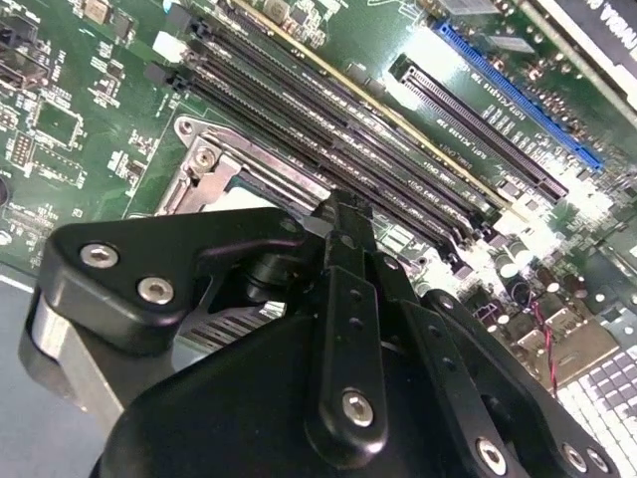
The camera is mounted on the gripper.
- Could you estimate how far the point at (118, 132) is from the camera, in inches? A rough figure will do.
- 6in
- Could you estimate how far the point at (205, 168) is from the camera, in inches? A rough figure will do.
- 6in
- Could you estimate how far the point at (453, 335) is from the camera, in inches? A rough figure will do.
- 4in
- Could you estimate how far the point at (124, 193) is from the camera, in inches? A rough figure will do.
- 7in
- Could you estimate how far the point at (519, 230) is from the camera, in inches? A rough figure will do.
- 7in
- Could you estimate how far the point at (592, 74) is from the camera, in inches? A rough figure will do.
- 3in
